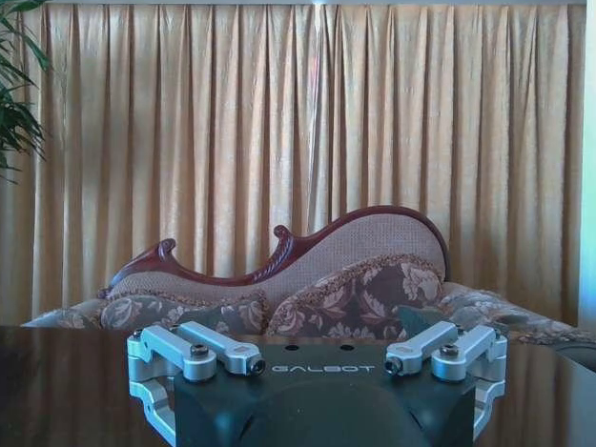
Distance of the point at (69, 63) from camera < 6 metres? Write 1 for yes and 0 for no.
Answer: 1
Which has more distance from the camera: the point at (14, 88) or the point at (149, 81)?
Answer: the point at (149, 81)
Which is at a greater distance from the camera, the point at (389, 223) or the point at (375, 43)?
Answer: the point at (375, 43)
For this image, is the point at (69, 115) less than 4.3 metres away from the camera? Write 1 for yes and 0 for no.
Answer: 1
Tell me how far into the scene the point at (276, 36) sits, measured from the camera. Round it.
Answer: 2.3 metres
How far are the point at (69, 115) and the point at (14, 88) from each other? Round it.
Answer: 0.3 metres
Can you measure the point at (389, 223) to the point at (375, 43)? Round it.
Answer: 1.3 metres
